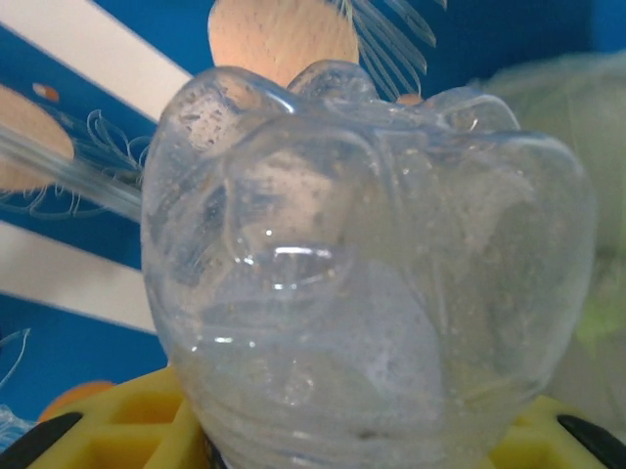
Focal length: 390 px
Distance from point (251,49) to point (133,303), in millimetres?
564
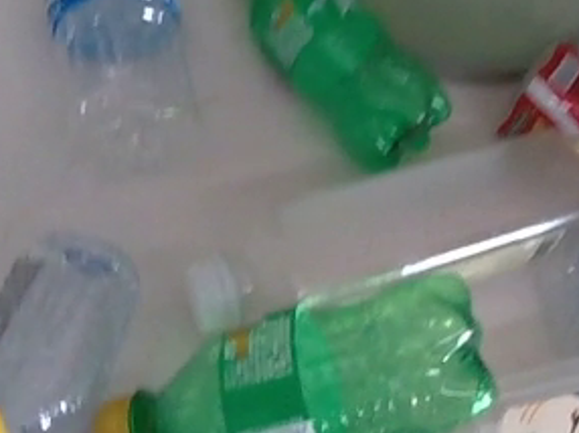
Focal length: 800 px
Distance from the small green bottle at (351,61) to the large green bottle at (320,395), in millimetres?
175
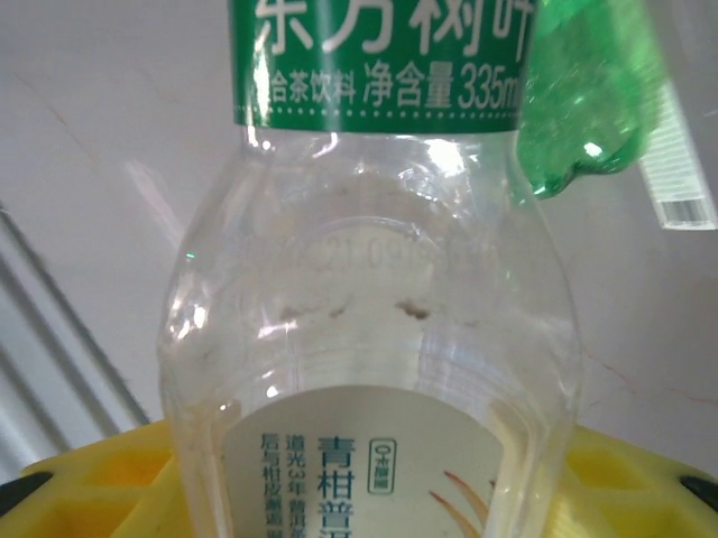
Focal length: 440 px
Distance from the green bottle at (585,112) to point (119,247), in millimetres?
225
